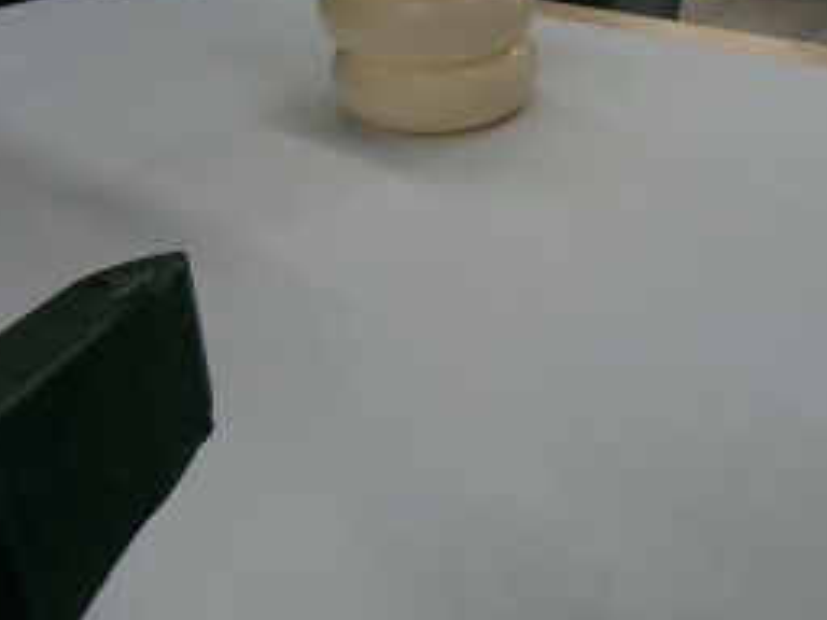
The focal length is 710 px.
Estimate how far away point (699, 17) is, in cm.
287.3
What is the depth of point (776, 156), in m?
0.302
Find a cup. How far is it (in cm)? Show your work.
Position in the image: (424, 4)
Edges: (321, 17), (531, 17)
Apparent size = 531 - 321 = 210 px
Actual size ~ 9.4 cm
Distance from the camera = focal length * actual size / apparent size = 710 * 9.4 / 210 = 31.8 cm
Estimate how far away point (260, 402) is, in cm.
19.6
